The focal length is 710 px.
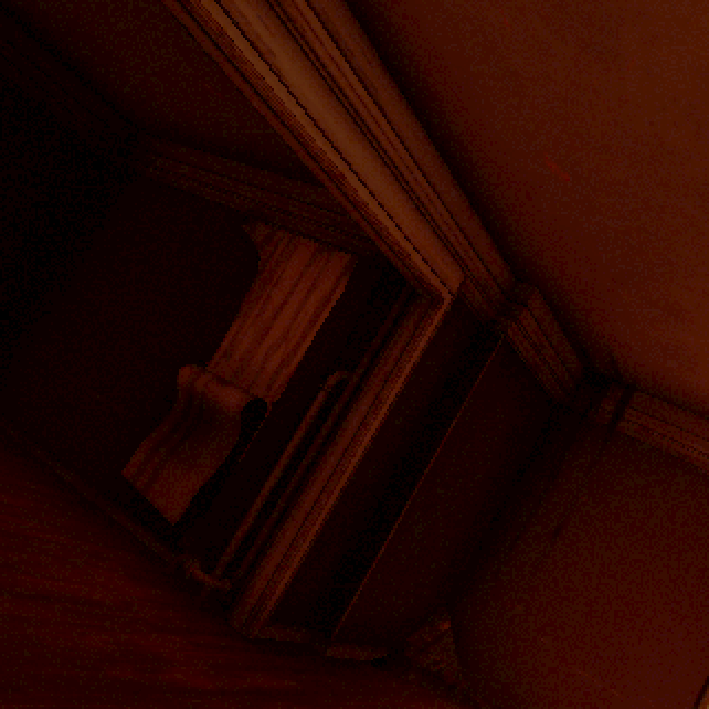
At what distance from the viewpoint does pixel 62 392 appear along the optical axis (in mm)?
8360

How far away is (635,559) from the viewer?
6.84 metres

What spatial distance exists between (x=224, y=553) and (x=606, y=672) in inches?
156

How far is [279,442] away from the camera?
6.48 metres

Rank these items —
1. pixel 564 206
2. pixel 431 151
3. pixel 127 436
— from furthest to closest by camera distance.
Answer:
pixel 127 436, pixel 431 151, pixel 564 206

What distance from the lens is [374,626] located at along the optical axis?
6.62 m

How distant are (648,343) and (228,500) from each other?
4049mm

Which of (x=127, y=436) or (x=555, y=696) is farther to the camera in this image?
(x=127, y=436)

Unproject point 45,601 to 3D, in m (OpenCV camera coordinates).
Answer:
(-1.80, 1.49, 4.36)

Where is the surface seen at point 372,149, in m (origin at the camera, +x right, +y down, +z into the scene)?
(0.15, -1.32, 4.87)

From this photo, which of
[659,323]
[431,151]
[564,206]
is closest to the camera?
[564,206]

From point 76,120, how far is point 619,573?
26.4 feet

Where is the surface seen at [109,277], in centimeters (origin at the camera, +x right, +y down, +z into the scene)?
(-273, -82, 881)

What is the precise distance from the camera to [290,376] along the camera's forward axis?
6772mm

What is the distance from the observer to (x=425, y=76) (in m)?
4.49

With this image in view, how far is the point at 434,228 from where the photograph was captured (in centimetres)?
556

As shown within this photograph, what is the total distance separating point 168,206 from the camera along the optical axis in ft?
28.9

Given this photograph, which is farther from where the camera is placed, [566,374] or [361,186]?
[566,374]

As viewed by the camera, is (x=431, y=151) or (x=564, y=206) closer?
(x=564, y=206)

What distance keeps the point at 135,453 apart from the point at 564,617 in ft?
15.1

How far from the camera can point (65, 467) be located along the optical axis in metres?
7.79

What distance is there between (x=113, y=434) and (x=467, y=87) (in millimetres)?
5147

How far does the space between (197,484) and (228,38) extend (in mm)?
3804
